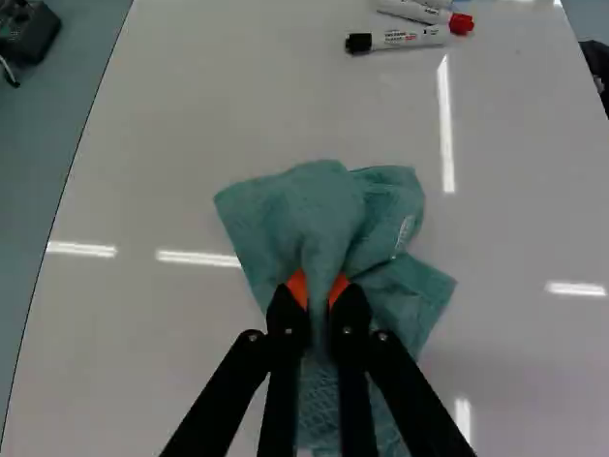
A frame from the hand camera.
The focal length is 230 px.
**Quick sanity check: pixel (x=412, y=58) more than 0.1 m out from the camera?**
yep

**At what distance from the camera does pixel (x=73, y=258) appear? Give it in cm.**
Around 22.8 cm.

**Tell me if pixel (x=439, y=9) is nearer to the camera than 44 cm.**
yep

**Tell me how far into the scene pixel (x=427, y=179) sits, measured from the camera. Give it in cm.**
Estimated at 22.8 cm.

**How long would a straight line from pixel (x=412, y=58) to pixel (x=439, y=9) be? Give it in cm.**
Somewhere around 7.8 cm.

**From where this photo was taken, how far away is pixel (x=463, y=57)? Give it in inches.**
10.6 in or so.

